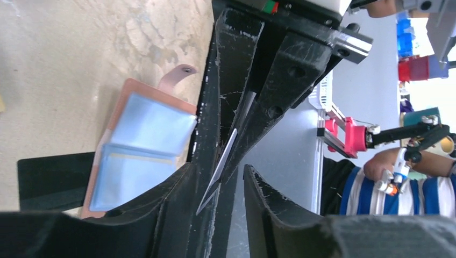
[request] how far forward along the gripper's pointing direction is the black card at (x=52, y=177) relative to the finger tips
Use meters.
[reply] Moving straight along its axis, the tool tip reaches the level of the black card at (x=52, y=177) after 0.030 meters.
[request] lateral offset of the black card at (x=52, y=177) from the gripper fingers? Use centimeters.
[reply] I need to move sideways to line up with the black card at (x=52, y=177), and the move is 15.8 centimeters left.
